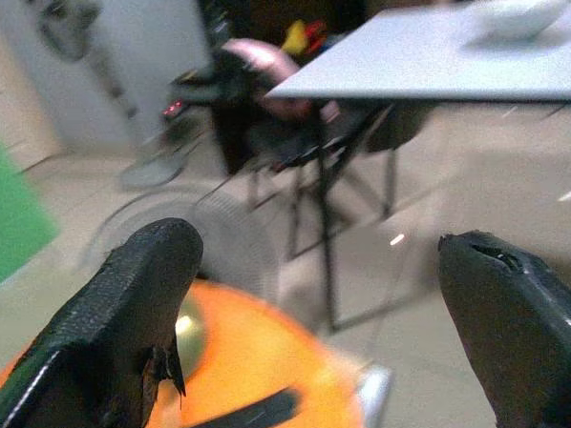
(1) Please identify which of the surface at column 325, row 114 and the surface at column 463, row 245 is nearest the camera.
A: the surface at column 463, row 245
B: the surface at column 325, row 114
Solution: A: the surface at column 463, row 245
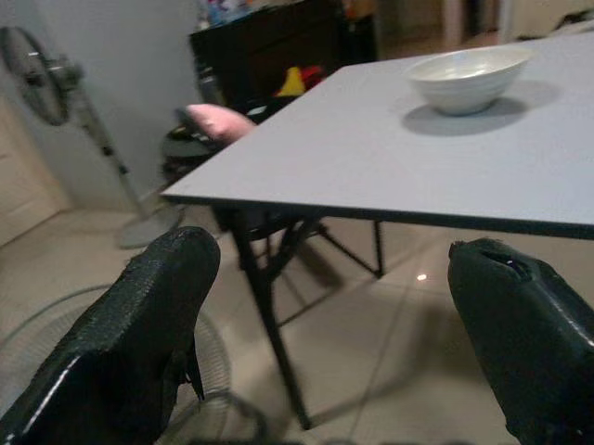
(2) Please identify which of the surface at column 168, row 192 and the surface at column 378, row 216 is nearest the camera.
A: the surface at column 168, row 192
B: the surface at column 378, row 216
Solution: B: the surface at column 378, row 216
